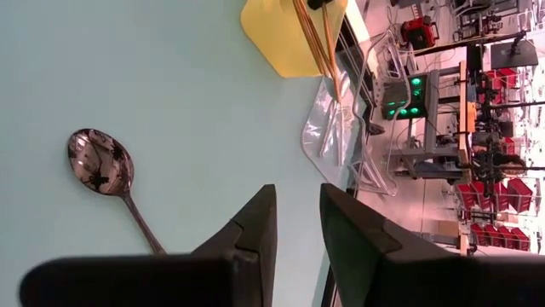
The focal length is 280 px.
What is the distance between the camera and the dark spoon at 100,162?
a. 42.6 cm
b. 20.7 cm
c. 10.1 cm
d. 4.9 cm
b. 20.7 cm
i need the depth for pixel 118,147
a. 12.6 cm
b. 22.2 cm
b. 22.2 cm
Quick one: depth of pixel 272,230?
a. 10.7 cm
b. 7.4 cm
b. 7.4 cm
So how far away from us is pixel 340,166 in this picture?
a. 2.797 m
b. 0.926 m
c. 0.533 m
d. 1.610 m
c. 0.533 m
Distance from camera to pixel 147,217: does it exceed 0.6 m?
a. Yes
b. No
b. No
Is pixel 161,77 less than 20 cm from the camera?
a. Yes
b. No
b. No
